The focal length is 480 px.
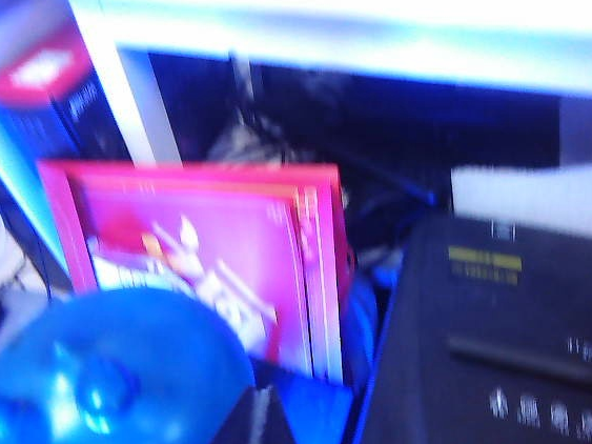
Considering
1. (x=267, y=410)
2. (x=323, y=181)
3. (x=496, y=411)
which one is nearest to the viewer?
(x=267, y=410)

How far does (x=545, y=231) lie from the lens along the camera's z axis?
1.557 feet

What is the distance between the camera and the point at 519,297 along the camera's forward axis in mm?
423

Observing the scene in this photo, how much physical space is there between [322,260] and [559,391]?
0.887ft

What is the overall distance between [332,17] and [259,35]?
78 mm

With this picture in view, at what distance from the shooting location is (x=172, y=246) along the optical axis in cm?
64.1

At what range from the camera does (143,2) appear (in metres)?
0.47

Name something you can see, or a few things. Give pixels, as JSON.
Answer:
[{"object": "blue ball", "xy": [120, 378]}]

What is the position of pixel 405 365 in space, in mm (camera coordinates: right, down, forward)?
(90, 117, 394)

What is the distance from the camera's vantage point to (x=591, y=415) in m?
0.35

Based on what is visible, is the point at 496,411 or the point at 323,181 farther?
the point at 323,181

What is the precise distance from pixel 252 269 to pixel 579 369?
36.5cm

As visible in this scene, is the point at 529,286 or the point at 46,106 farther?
the point at 46,106

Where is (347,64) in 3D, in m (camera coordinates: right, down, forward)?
(0.050, -0.153, 0.459)

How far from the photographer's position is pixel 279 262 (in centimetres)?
58.4

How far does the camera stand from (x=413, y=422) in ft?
1.19

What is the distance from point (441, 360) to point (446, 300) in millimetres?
59

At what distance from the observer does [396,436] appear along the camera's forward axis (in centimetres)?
35.6
